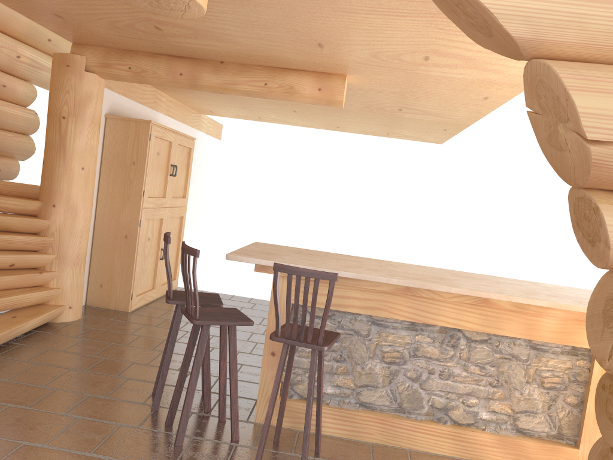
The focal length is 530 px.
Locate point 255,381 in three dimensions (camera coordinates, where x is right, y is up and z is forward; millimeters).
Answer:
(-464, -1393, 4874)

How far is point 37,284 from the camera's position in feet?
18.6

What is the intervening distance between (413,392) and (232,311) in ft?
4.83

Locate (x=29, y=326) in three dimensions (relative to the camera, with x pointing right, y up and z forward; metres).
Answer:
(-2.68, -0.93, 5.13)

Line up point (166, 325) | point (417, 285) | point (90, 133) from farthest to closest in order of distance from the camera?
point (166, 325)
point (90, 133)
point (417, 285)

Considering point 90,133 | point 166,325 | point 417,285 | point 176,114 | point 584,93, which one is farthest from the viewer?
point 176,114

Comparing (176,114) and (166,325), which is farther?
(176,114)

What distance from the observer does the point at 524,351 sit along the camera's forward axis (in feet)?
12.7

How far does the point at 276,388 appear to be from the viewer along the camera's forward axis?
11.1 feet

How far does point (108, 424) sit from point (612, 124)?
3503 mm

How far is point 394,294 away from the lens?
12.7 feet

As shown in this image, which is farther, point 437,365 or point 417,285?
point 437,365

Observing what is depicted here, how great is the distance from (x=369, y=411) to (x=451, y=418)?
604 millimetres

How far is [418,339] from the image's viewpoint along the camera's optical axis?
155 inches

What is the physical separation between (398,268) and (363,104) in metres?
3.24

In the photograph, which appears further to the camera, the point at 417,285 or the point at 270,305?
the point at 270,305

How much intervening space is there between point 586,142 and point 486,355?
2.20m

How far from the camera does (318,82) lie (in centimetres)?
548

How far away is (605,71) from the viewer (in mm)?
2113

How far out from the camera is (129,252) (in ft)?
21.8

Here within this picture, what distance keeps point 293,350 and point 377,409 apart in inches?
36.9

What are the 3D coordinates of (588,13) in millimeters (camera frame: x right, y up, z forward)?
(1120, 861, 2112)

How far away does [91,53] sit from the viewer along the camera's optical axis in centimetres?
567
